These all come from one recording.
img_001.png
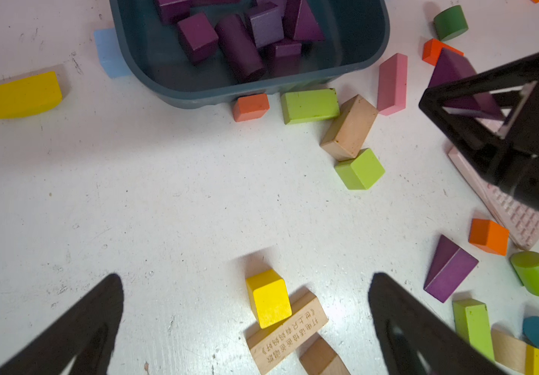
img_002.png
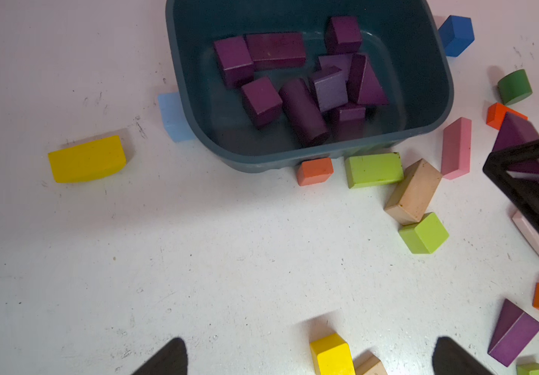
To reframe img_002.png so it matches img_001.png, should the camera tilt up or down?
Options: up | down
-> down
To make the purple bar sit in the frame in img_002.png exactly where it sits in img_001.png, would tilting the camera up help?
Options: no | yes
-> no
